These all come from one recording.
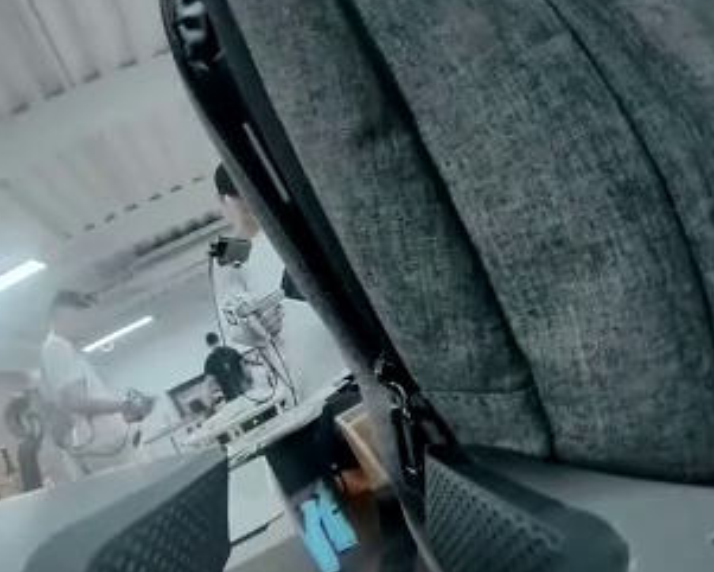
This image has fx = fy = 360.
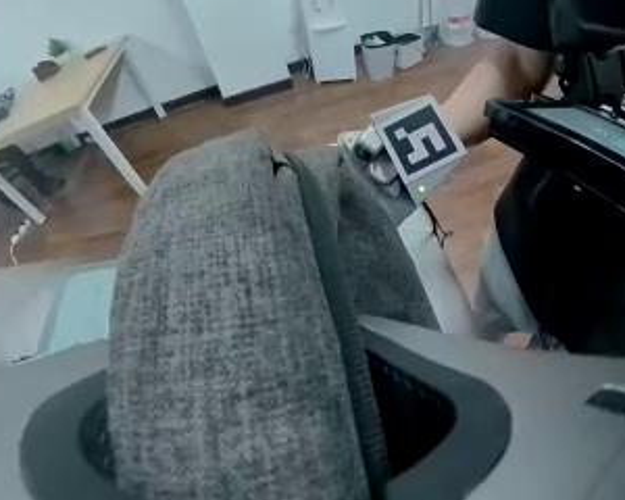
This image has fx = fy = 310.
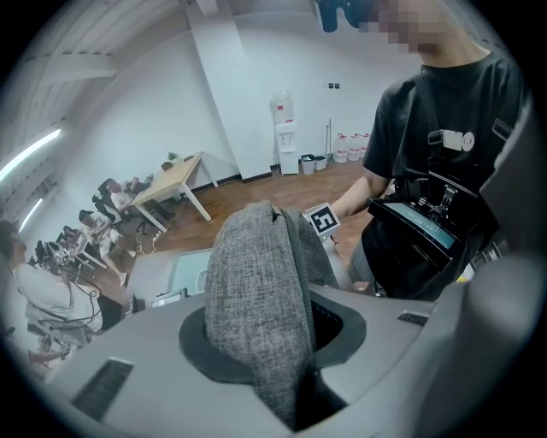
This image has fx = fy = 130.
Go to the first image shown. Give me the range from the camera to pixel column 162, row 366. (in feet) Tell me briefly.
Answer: 14.8ft, roughly.
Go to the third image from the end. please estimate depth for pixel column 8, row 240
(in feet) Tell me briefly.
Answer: It's about 7.8ft away.
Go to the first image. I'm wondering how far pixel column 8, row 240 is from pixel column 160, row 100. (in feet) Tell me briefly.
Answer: It's about 6.9ft.
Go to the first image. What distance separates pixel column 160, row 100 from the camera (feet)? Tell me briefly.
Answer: About 6.2ft from the camera.
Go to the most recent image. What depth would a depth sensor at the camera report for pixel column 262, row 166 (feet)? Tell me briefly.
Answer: Around 7.8ft.
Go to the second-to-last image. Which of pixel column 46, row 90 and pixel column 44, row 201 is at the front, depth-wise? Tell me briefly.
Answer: That would be pixel column 46, row 90.
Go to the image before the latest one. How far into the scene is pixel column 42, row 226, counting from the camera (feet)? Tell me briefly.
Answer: It's roughly 5.9ft from the lens.
